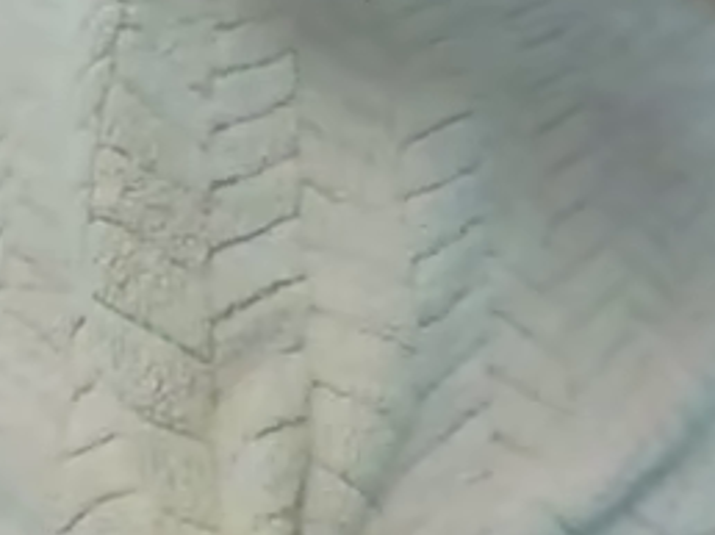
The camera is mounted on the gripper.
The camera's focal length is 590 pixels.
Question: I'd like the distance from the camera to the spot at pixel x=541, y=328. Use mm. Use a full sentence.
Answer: Measured from the camera, the spot at pixel x=541, y=328 is 167mm away.

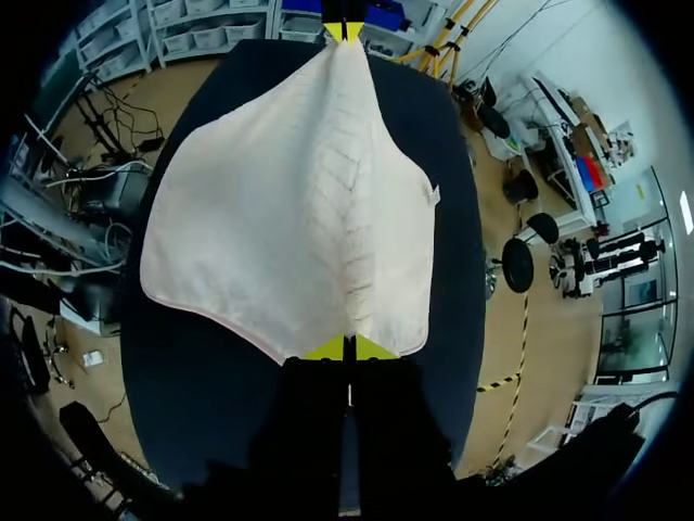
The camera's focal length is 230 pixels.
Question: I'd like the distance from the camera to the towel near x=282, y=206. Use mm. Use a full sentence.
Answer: Measured from the camera, the towel near x=282, y=206 is 247mm away.

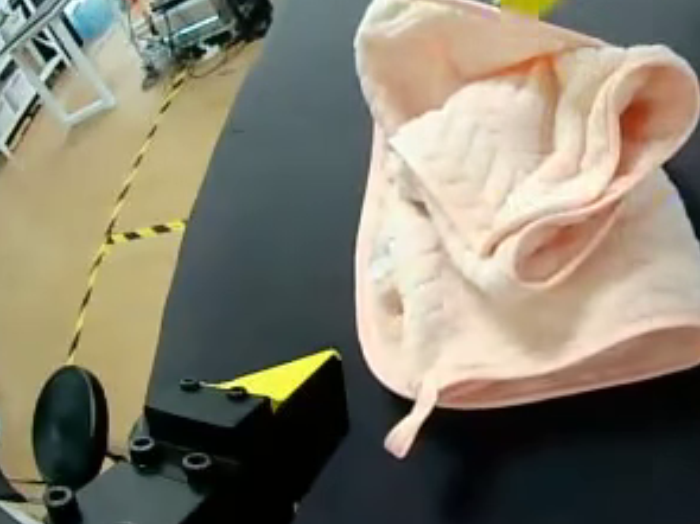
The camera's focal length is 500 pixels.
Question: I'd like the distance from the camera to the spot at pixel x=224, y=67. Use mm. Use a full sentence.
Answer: Measured from the camera, the spot at pixel x=224, y=67 is 2264mm away.

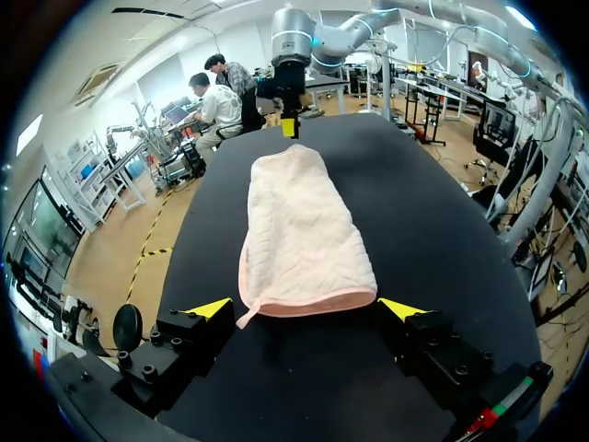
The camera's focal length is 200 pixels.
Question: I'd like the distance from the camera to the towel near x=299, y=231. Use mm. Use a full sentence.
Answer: Measured from the camera, the towel near x=299, y=231 is 294mm away.

